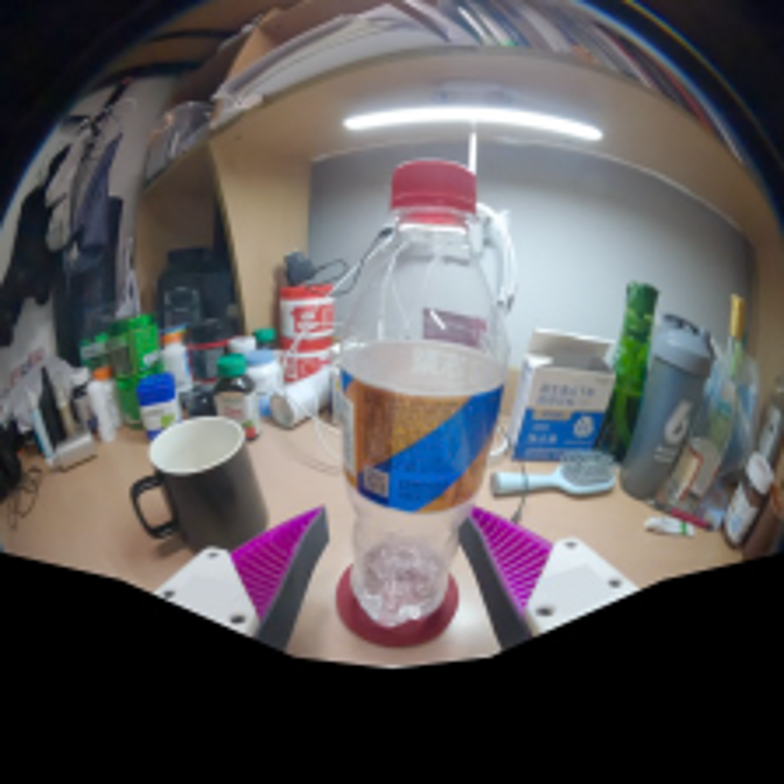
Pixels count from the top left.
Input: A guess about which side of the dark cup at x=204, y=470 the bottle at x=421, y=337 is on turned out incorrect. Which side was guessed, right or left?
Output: left
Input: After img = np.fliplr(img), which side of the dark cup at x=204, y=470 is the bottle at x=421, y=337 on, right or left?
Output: left
